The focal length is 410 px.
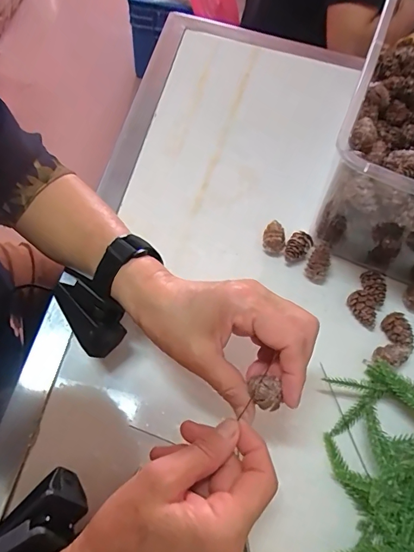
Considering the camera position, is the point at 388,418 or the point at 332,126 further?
the point at 332,126

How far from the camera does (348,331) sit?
397 mm

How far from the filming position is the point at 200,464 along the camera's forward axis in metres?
0.244

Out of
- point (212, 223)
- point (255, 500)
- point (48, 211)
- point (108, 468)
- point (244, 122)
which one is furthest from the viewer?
point (244, 122)

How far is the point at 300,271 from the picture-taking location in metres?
0.418

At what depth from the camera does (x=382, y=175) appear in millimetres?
301

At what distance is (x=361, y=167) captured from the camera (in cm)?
29.8

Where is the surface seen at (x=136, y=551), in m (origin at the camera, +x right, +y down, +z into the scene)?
(-0.036, 0.143, 0.215)

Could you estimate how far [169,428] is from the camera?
1.110 feet

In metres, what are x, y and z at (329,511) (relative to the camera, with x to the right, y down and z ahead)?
(0.097, 0.186, 0.328)

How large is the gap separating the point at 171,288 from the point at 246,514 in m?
0.150

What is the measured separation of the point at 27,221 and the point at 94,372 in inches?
5.81

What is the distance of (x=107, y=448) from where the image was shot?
329mm

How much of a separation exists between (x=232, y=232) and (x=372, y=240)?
13.7cm

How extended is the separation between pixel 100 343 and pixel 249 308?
0.127 meters

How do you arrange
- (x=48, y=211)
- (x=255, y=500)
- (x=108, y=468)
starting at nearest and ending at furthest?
(x=255, y=500), (x=108, y=468), (x=48, y=211)

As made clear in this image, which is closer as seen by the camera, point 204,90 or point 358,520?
point 358,520

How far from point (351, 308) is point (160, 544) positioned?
10.70 inches

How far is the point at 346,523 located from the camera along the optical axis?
32.5cm

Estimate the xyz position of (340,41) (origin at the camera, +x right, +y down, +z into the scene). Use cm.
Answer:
(25.3, -44.4, 78.3)

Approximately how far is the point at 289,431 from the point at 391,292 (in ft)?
0.597

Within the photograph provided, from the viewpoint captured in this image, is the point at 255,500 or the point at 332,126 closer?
the point at 255,500

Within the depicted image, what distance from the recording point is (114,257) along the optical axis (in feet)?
1.046
